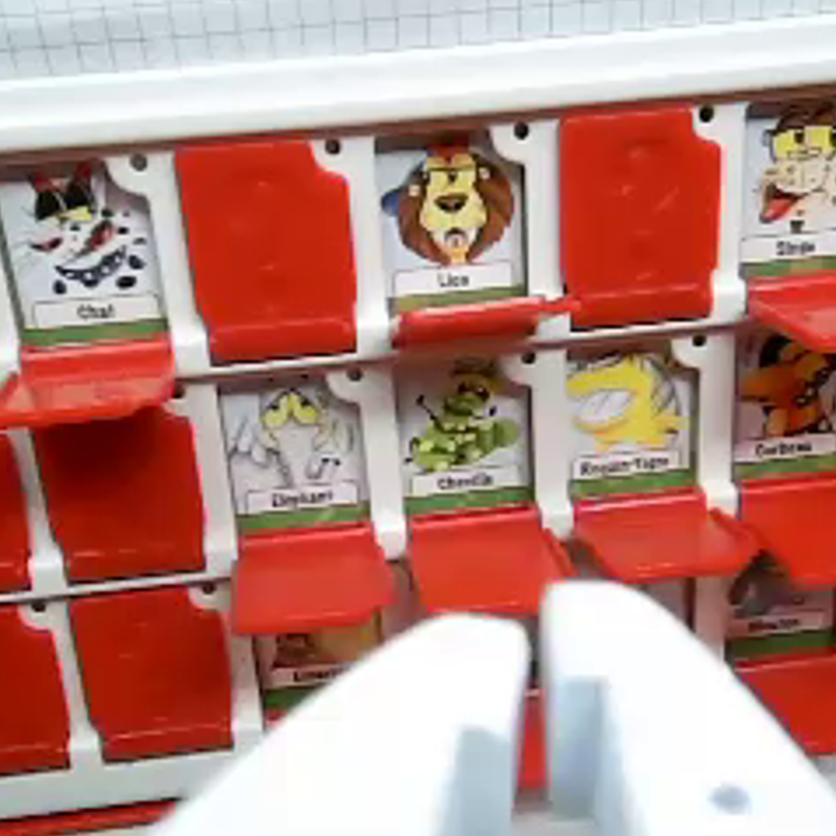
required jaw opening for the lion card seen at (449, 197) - 2.5 centimetres.
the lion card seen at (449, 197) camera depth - 21.0 centimetres.
